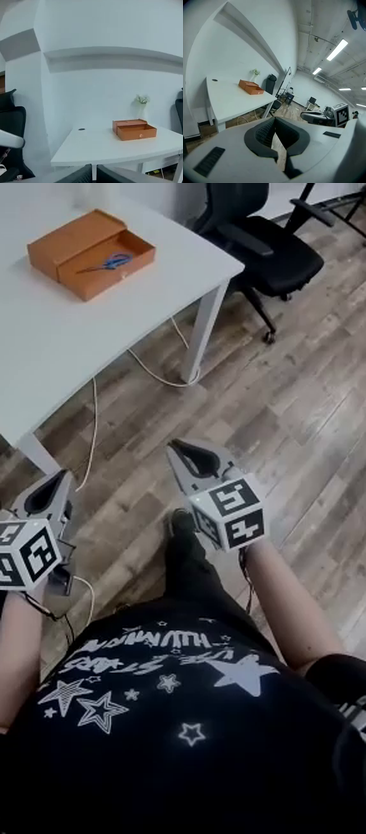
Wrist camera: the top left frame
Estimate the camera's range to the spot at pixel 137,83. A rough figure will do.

around 1.09 meters

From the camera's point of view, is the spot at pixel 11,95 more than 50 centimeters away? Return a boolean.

true

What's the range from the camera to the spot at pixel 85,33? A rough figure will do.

around 0.93 meters

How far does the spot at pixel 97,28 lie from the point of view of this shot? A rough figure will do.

around 0.95 meters

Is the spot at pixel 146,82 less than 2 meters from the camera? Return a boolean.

true

